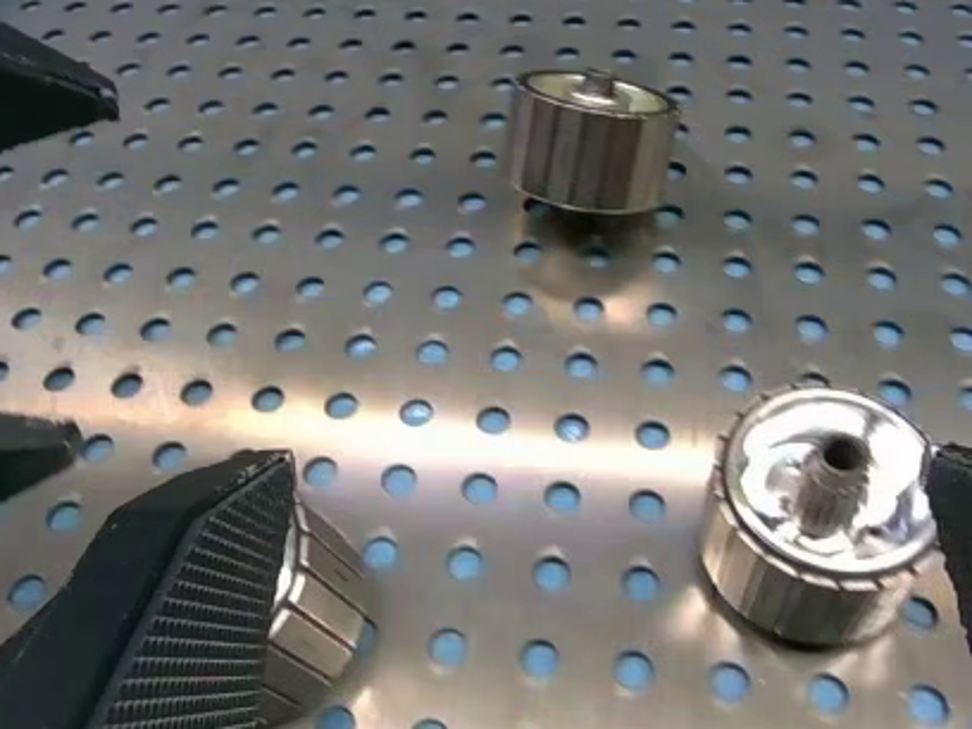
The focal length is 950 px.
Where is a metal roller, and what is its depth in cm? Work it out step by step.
Location: (818, 537)
Edge pixels: (819, 389), (819, 644)
Size in pixels = 644 - 389 = 255 px
True size ~ 4.6 cm
Depth = focal length * true size / size in pixels = 950 * 4.6 / 255 = 17.1 cm
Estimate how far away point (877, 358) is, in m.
0.212
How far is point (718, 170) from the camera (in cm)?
25.2
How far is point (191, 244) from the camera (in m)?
0.245
